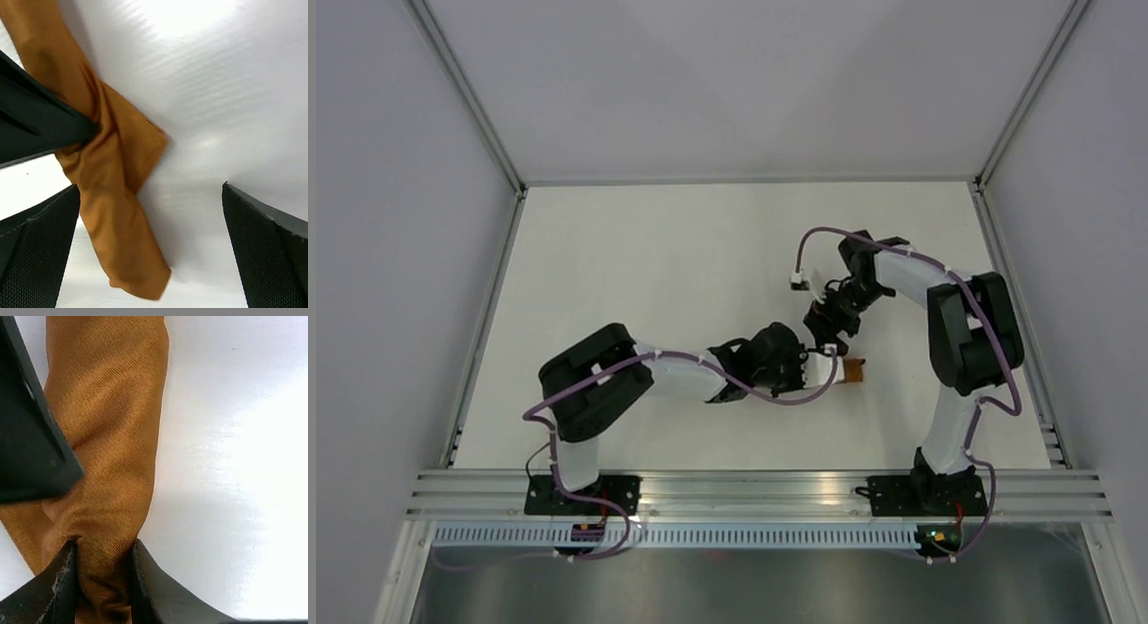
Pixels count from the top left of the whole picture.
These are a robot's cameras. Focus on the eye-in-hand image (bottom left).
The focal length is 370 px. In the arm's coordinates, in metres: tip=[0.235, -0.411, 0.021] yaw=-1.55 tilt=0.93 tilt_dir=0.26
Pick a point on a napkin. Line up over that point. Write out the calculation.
Napkin: pixel (107, 398)
Going straight down, the gripper lands at: (102, 548)
Gap right in the image ≈ 0.008 m
Gap up in the image ≈ 0.055 m
Image right, in the arm's axes = (cos(yaw), sin(yaw)) = (cos(-1.55), sin(-1.55)) = (0.021, -1.000)
Image up, in the arm's axes = (-sin(yaw), cos(yaw)) = (1.000, 0.021)
Move = gap right × image right + gap up × image up = 0.008 × (0.021, -1.000) + 0.055 × (1.000, 0.021) = (0.055, -0.007) m
New position = tip + move = (0.235, -0.411) + (0.055, -0.007) = (0.290, -0.418) m
Distance to move = √(0.055² + (-0.007)²) = 0.055 m
Lined up before the move (within 0.02 m)? 0.055 ≥ 0.02, so no
